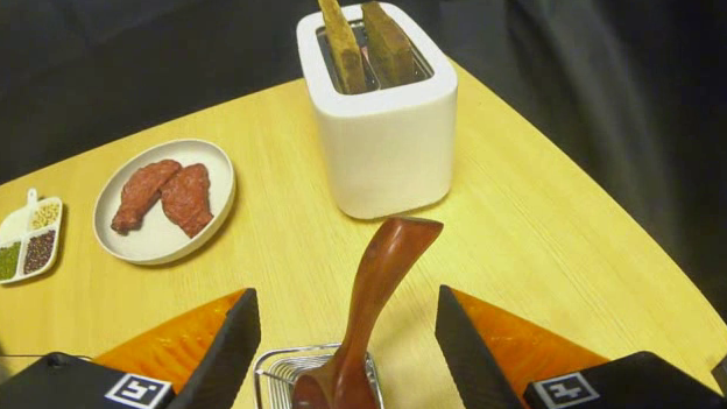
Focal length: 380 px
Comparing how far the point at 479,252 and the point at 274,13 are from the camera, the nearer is the point at 479,252.
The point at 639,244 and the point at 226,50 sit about 66.6 cm from each other.
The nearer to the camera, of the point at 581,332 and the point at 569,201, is the point at 581,332.
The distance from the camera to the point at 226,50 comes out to 54.8 cm.
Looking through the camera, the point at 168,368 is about 8.6 cm away.
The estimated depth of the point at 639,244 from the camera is 31.0 cm.
